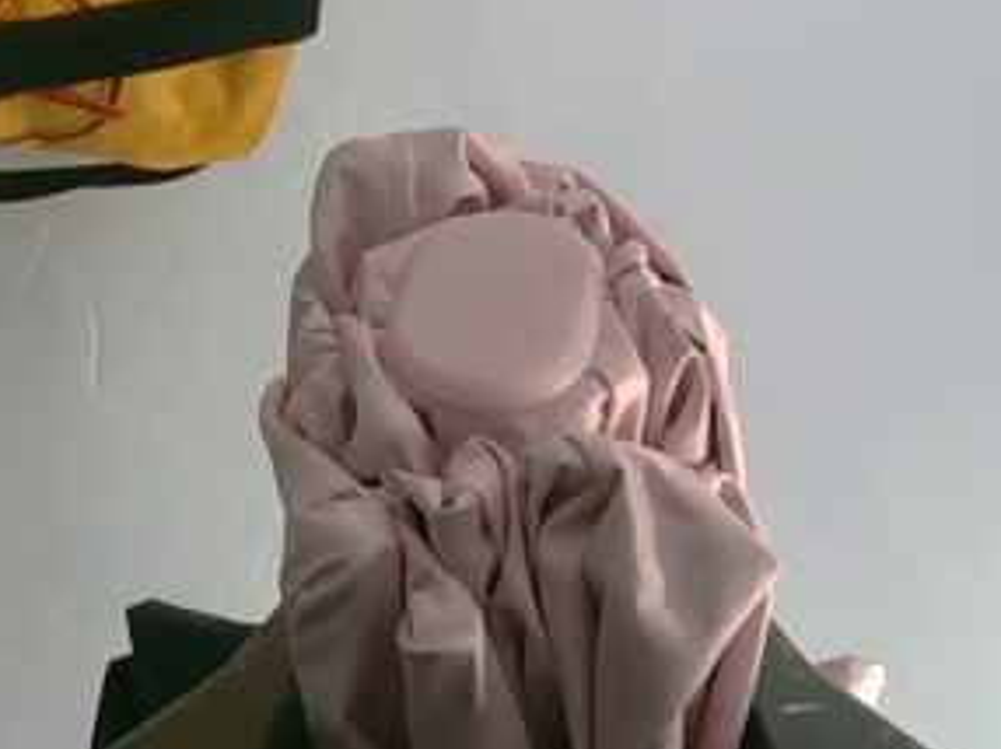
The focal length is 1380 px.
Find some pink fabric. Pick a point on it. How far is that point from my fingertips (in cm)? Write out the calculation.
Where the fingertips would meet: at (527, 598), depth ~ 14.9 cm
Pink fabric: at (530, 596), depth ~ 9.3 cm
Ahead = object depth - fingertip depth = 9.3 - 14.9 = -5.6 cm
Right of the fingertips ~ 0.1 cm
Down from the fingertips ~ -0.7 cm
Total distance = sqrt(ahead**2 + right**2 + down**2) = sqrt((-5.6)**2 + 0.1**2 + (-0.7)**2) = 5.6 cm
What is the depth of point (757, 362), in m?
0.902
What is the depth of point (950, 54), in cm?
96.3
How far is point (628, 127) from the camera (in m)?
0.901
